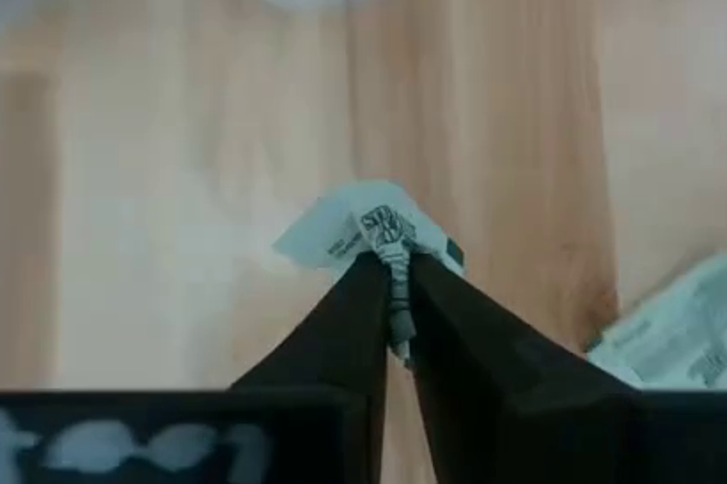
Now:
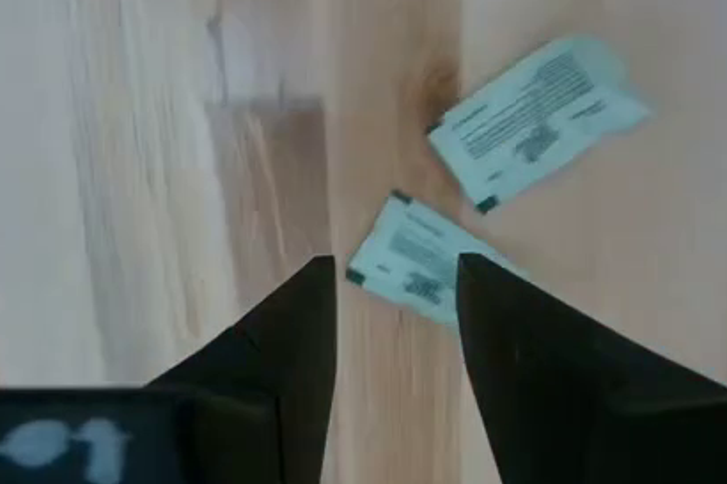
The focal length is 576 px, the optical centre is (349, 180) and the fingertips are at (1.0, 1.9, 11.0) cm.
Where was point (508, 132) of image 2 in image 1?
[678, 351]
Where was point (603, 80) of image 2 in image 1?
out of view
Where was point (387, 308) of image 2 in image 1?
out of view
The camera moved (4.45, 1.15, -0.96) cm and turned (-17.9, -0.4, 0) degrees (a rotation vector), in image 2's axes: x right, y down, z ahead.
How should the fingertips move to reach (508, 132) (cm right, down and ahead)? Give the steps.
In image 1: (678, 351)
Lens distortion: small
With the camera's turn undone = (678, 351) rotated by (17.9, 0.4, 0) degrees = (670, 167)
Parallax in x = 670 - 508 = 162 px
Pixels from centre = 670 - 349 = 321 px
Depth = (focal length * move right - pixels from centre * move ahead) / parallax = (576 * 4.45 - 321 * (-0.96)) / 162 = (2563.2 - (-308.16)) / 162 = 2871.36 / 162 = 17.7 cm
Right of the camera = (x - centre x) * depth / focal length = (508 - 349) * 17.7 / 576 = 4.9 cm
Down from the camera = (y - centre y) * depth / focal length = (132 - 180) * 17.7 / 576 = -1.5 cm
From the fingertips = (right, down, depth) - fingertips = (4.9, -1.5, 17.7) - (1.0, 1.9, 11.0) = (3.9, -3.4, 6.7) cm
Would closing now pinch that exact spot? no
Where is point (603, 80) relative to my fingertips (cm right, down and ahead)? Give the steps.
In image 1: out of view, so can't triangulate
Depth: about 17.1 cm
Right of the camera = (x - centre x) * depth / focal length = (603 - 349) * 17.1 / 576 = 7.5 cm
Down from the camera = (y - centre y) * depth / focal length = (80 - 180) * 17.1 / 576 = -3.0 cm
From the fingertips = (right, down, depth) - fingertips = (7.5, -3.0, 17.1) - (1.0, 1.9, 11.0) = (6.5, -4.9, 6.1) cm
Would closing now pinch that exact spot? no
